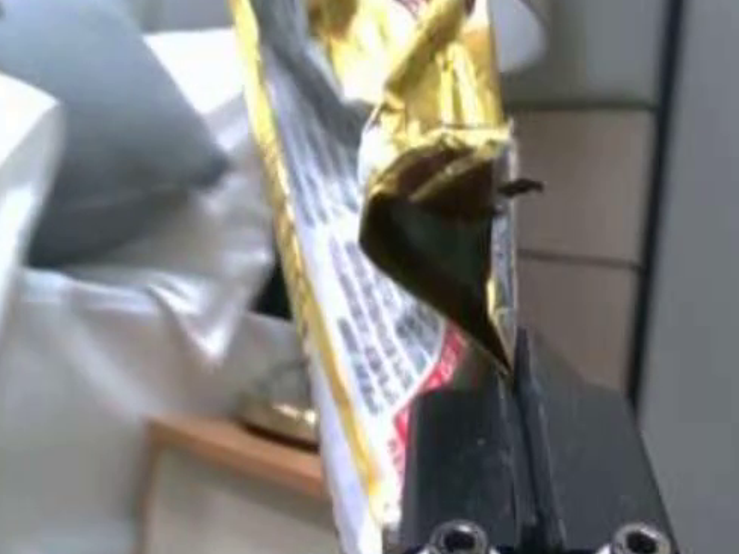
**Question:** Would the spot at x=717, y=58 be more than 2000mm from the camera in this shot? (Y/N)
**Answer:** N

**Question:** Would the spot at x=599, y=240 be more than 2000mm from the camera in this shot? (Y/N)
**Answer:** N

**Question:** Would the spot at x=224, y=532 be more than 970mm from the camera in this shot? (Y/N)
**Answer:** N

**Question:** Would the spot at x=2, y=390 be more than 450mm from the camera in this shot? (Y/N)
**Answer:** Y

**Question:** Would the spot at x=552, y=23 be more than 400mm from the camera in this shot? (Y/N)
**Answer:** Y

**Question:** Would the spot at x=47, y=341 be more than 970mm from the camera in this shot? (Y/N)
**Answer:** N

